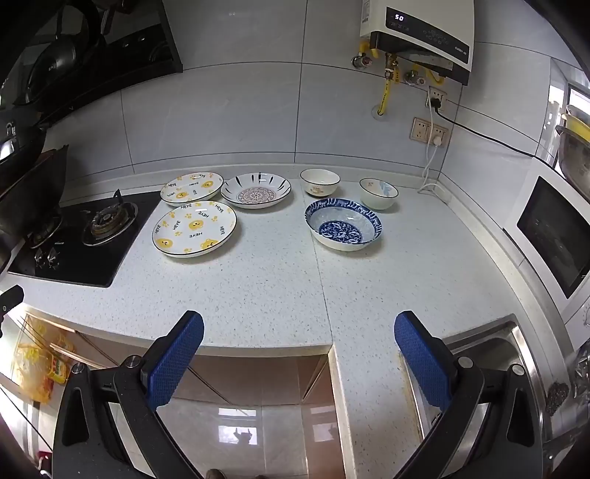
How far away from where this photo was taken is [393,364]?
11.69 inches

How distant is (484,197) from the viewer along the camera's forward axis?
1.825ft

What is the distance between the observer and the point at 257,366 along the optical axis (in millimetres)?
401

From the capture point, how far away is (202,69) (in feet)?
1.53

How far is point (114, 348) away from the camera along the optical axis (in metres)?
0.35

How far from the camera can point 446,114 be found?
599 mm

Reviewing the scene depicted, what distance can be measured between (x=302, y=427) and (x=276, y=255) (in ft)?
2.85

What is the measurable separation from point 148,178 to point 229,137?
1.121 feet

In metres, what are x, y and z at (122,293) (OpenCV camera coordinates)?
(-0.348, 0.090, 0.350)

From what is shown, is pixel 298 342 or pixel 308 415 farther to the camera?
pixel 308 415

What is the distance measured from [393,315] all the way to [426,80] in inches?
29.26

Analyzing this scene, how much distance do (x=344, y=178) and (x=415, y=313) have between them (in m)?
0.54

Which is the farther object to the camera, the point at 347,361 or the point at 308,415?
the point at 308,415

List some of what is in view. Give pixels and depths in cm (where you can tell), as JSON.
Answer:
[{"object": "steel sink", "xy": [493, 350]}, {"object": "blue-patterned bowl", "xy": [343, 223], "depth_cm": 54.6}, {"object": "microwave", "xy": [553, 236]}, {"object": "speckled white counter", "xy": [258, 295], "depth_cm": 38.7}, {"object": "water heater", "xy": [424, 37]}]

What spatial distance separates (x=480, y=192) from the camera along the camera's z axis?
0.57 metres

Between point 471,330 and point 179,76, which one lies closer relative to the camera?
point 471,330

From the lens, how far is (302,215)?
58.1 centimetres

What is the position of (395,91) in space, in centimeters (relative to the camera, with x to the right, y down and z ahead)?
(32.6, -51.5, 55.8)
